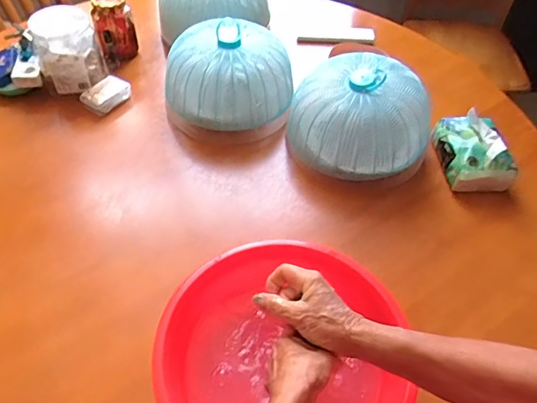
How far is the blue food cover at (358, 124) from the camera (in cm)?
79.3
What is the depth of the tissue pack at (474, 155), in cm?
79.6
